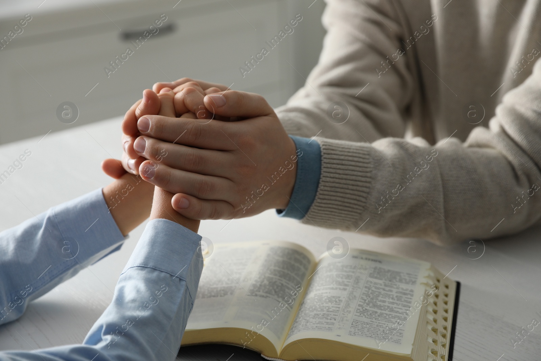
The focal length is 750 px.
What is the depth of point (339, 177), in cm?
78.4
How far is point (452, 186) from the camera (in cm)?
80.2
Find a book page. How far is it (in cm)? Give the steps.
Position in the image: (363, 301)
Opposite edges: (297, 314), (424, 290)
Size in pixels = sqrt((424 - 297)**2 + (314 - 290)**2) = 129 px
Actual size ~ 12.1 cm
Depth = focal length * actual size / size in pixels = 750 * 12.1 / 129 = 70.3 cm
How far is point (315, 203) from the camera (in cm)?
78.8
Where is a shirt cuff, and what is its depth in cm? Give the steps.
Position in the image: (304, 178)
Opposite edges: (296, 219), (312, 138)
Size in pixels = sqrt((312 - 296)**2 + (219 - 138)**2) = 83 px
Actual size ~ 8.6 cm
Depth = focal length * actual size / size in pixels = 750 * 8.6 / 83 = 77.7 cm
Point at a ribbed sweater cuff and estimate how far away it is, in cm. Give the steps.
Position in the image: (341, 184)
Opposite edges: (332, 227), (350, 142)
Size in pixels = sqrt((350 - 332)**2 + (227 - 142)**2) = 87 px
Actual size ~ 9.0 cm
Depth = focal length * actual size / size in pixels = 750 * 9.0 / 87 = 77.6 cm
